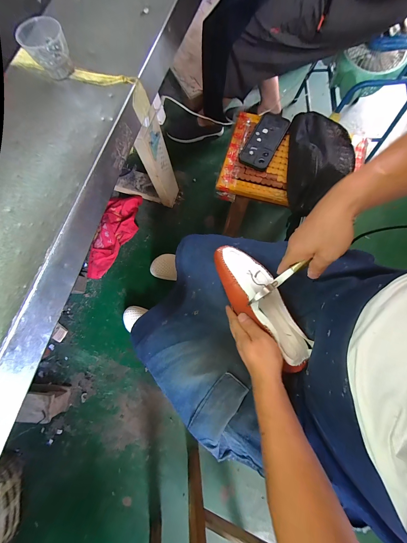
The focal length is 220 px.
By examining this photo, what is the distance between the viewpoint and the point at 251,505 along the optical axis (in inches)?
32.37

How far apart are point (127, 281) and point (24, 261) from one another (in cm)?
72.4

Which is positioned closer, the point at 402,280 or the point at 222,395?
the point at 402,280

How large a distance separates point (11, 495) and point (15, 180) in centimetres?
113.6

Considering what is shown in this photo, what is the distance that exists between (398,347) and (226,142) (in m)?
1.194

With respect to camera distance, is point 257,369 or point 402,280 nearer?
point 402,280

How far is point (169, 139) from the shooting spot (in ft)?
3.813

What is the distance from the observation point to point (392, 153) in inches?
10.67

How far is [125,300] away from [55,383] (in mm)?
436

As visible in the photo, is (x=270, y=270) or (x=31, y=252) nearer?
(x=31, y=252)

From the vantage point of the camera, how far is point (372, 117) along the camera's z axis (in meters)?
1.115

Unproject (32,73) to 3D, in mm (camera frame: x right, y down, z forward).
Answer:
(-280, -324, 373)

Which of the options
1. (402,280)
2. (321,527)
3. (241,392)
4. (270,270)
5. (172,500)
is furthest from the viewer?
(172,500)

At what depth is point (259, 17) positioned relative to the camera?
2.015 ft

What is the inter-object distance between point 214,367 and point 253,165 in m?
0.495

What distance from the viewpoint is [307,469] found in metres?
0.259

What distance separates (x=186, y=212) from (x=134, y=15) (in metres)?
0.722

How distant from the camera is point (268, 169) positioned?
0.581m

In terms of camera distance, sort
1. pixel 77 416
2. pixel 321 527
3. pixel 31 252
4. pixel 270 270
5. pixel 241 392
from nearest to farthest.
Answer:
pixel 321 527
pixel 31 252
pixel 241 392
pixel 270 270
pixel 77 416

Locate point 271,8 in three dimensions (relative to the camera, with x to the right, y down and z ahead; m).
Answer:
(0.184, -0.709, 0.598)

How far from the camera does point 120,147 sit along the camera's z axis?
36.5cm

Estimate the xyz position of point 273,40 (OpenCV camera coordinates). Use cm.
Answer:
(20.8, -68.2, 65.5)

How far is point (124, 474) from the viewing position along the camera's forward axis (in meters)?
0.870
